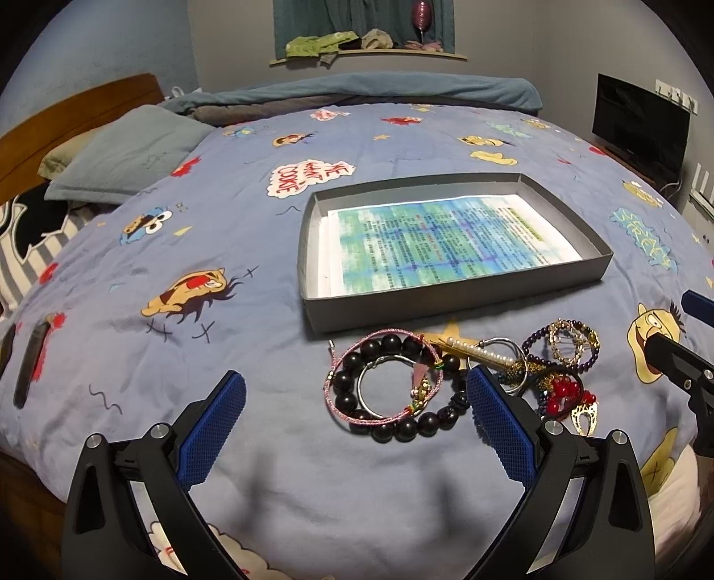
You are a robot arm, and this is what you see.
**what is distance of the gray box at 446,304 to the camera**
About 197 mm from the camera.

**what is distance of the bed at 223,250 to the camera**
About 307 mm from the camera.

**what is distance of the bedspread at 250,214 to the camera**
About 359 mm from the camera.

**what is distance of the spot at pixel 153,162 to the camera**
About 558 mm from the camera.

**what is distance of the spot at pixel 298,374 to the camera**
About 184 mm from the camera.

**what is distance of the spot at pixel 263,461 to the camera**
About 146 mm from the camera.

